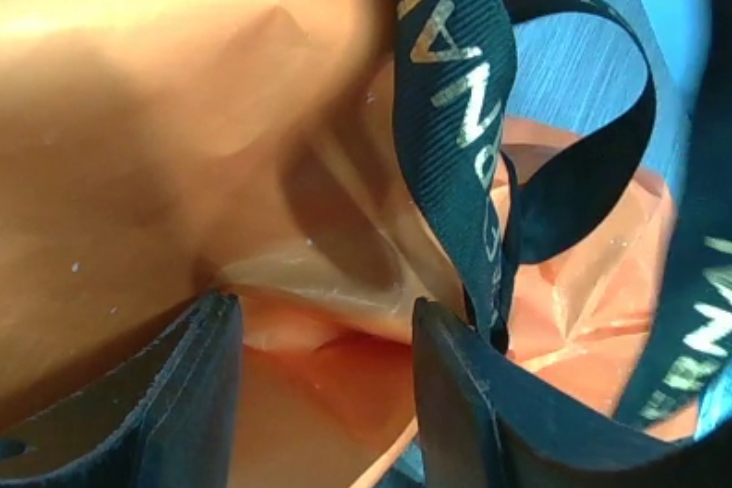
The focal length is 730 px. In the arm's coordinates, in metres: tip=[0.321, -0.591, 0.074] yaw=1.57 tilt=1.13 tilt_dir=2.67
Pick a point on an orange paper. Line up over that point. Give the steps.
Orange paper: at (24, 50)
Going straight down, the gripper lands at: (323, 309)
Offset right in the image ~ -0.068 m
Offset up in the image ~ 0.037 m
Image right, in the arm's axes = (cos(yaw), sin(yaw)) = (cos(1.57), sin(1.57)) = (0.001, 1.000)
Image up, in the arm's axes = (-sin(yaw), cos(yaw)) = (-1.000, 0.001)
Move = offset right * image right + offset up * image up = -0.068 * (0.001, 1.000) + 0.037 * (-1.000, 0.001) = (-0.037, -0.068) m
Goal = tip + move = (0.321, -0.591) + (-0.037, -0.068) = (0.284, -0.659) m
Length of the move = sqrt((-0.037)**2 + (-0.068)**2) = 0.077 m
Lined up before moving (within 0.02 m)? 0.077 >= 0.02, so no
